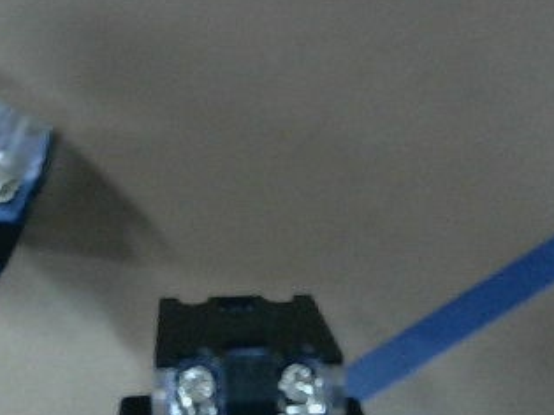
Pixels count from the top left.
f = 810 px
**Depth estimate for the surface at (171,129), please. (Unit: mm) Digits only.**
176

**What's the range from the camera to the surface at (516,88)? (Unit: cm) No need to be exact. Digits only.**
18

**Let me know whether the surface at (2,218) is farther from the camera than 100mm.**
Yes

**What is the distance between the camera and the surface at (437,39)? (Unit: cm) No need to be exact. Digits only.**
18

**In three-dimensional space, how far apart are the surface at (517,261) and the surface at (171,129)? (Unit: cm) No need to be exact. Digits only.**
8

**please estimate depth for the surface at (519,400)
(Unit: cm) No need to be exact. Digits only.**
20

